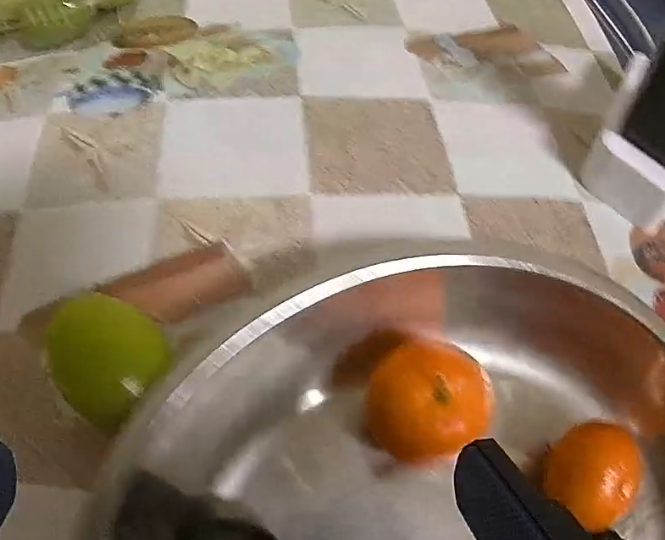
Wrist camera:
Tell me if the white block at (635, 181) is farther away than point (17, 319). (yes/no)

yes

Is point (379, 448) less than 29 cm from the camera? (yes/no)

yes

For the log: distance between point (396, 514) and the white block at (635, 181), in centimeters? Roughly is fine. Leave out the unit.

18

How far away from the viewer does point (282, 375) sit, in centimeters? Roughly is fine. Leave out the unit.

17

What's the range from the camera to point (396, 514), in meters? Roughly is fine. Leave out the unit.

0.16

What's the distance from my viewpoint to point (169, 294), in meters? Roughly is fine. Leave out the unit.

0.19

